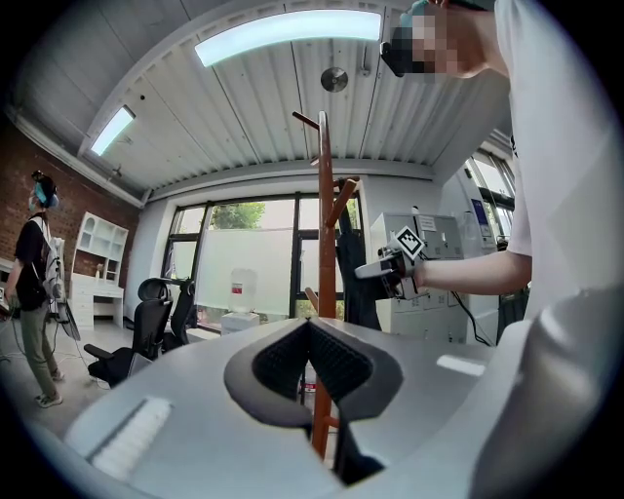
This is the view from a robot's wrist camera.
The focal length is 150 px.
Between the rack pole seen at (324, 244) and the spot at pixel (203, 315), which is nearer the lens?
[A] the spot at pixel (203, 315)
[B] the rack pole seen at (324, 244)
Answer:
B
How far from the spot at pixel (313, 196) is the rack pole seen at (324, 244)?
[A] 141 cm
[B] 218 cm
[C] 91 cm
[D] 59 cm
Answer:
B
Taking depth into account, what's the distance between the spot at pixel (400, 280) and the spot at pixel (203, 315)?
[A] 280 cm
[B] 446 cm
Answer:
A
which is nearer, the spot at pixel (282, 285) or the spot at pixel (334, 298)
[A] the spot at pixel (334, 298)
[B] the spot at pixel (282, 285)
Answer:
A
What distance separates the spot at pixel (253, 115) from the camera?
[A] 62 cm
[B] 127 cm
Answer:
B
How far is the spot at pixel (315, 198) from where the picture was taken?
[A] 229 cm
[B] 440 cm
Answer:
A
